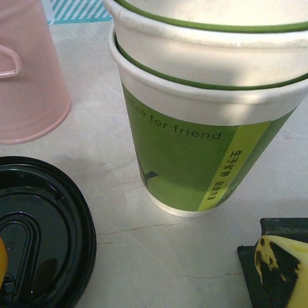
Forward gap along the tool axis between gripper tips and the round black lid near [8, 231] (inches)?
~1.4 inches
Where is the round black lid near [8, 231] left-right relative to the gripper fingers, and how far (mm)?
left by 66 millimetres
